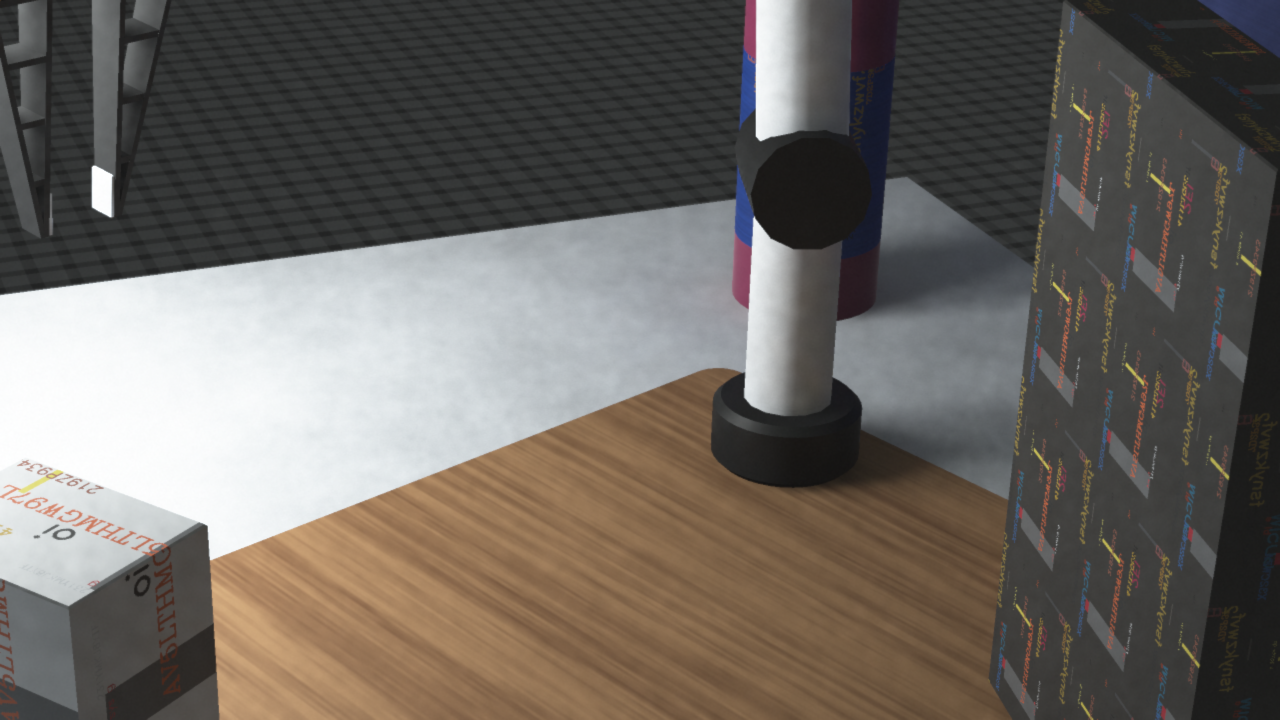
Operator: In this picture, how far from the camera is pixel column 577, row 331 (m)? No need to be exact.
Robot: 1.4 metres
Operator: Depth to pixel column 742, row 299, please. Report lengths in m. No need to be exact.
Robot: 1.4 metres
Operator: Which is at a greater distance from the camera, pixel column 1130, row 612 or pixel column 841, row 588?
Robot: pixel column 841, row 588
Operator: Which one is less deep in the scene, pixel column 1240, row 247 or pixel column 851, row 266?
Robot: pixel column 1240, row 247
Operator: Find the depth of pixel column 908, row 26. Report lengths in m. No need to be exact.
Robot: 4.6 metres
